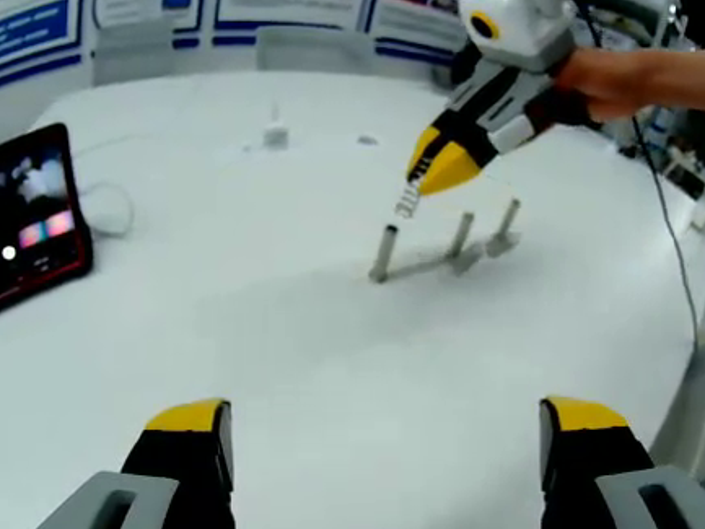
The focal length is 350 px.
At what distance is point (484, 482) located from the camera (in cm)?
18.3

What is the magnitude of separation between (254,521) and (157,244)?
10.19 inches

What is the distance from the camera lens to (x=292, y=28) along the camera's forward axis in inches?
34.82

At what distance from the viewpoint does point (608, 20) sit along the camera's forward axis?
2.20 meters

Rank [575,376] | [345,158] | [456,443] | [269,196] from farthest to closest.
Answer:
[345,158]
[269,196]
[575,376]
[456,443]

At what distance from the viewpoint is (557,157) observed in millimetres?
778

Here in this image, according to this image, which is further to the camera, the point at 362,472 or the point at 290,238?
the point at 290,238

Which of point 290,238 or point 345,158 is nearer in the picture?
point 290,238

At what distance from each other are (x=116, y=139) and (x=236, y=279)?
0.41 metres

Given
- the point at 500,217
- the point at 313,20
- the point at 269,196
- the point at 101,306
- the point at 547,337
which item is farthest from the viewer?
the point at 313,20

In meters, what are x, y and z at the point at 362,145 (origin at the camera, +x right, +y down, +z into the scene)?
(0.015, -0.197, 0.552)

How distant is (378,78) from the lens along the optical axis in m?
1.06

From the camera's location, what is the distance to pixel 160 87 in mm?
700

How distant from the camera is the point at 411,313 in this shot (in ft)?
0.96

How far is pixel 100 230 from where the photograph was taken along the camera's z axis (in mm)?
297

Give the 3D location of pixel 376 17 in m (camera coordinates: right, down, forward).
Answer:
(0.134, -1.667, 1.901)

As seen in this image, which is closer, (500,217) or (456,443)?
(456,443)

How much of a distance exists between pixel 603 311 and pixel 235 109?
0.70 meters

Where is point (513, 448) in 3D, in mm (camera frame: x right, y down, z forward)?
(112, 135, 204)

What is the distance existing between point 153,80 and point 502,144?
959 millimetres

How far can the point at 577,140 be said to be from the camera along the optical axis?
106.2cm

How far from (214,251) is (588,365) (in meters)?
0.38

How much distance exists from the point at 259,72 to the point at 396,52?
1693 millimetres
